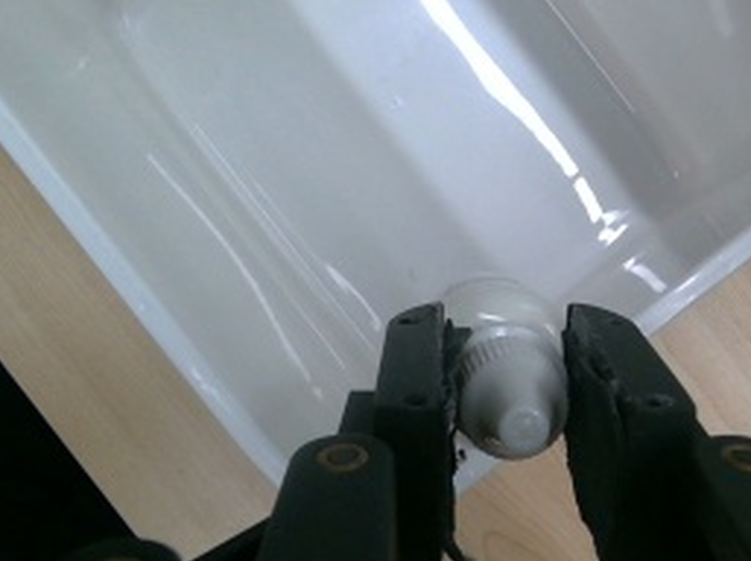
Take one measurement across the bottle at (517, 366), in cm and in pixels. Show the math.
Physical size ~ 1.7 cm
Opposite edges: (459, 375), (563, 360)
Size in the image = sqrt((563 - 459)**2 + (375 - 360)**2) = 105 px
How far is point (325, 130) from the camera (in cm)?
26.9
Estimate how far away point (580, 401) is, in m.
0.09
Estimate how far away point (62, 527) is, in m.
0.45
